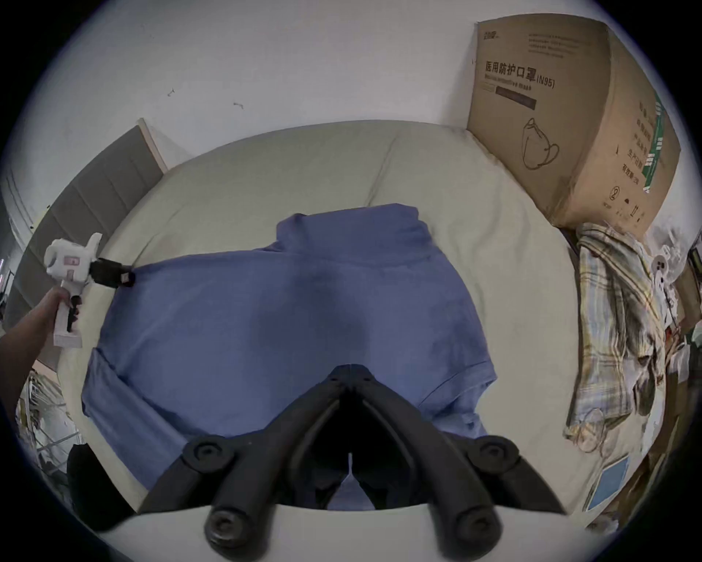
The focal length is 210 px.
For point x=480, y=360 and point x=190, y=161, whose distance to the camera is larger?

Point x=190, y=161

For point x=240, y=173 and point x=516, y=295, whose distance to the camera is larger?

Point x=240, y=173

